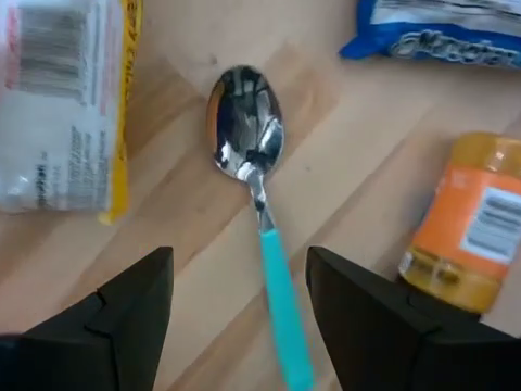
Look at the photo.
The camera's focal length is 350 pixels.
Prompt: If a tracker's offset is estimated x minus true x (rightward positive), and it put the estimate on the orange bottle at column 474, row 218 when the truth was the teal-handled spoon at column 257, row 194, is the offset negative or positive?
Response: positive

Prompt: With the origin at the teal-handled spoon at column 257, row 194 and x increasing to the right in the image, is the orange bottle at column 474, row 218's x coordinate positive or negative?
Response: positive

